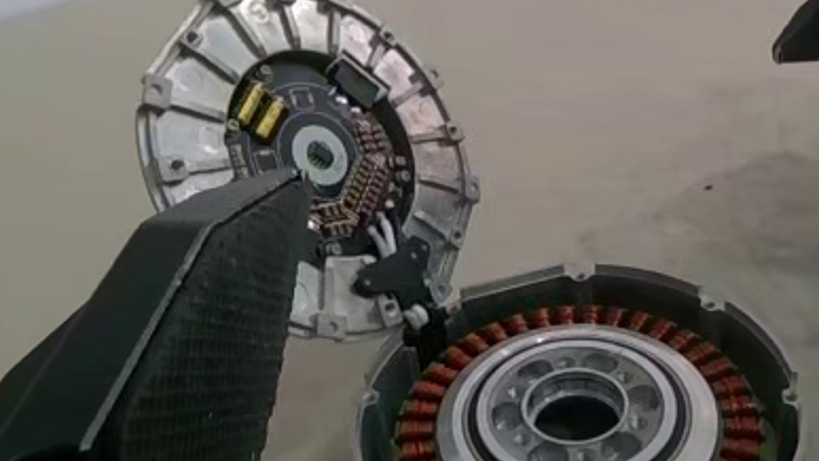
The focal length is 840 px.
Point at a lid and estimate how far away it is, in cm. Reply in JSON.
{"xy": [280, 75], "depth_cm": 19.3}
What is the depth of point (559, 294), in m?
0.207
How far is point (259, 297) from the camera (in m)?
0.087
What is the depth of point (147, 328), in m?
0.065
